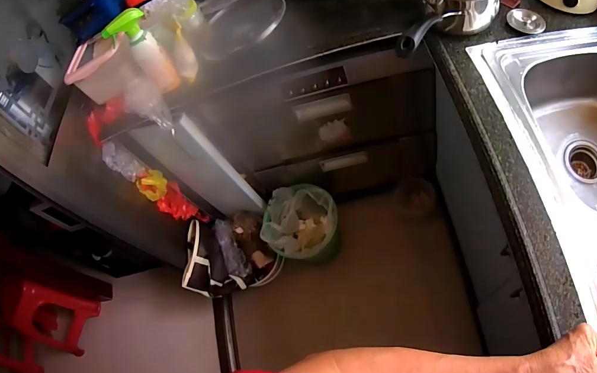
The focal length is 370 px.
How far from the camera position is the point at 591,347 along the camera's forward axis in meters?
0.228

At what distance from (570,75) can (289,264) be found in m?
1.110

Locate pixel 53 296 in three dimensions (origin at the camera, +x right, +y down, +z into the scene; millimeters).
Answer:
(-1426, 592, 1651)

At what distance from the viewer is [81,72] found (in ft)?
2.401

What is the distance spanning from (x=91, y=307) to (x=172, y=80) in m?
1.391

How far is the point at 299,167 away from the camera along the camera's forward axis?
4.021ft

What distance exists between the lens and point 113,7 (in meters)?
0.736

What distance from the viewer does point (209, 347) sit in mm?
1347

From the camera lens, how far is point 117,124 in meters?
0.854

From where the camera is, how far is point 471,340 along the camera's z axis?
1.057 m

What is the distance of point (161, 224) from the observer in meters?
1.165

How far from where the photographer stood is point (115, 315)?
1.557 m

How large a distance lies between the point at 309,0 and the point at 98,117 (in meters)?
0.628

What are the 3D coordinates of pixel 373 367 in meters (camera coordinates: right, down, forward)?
(0.061, 0.162, 0.292)

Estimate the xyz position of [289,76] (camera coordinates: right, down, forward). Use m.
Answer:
(-0.027, -0.252, 0.817)
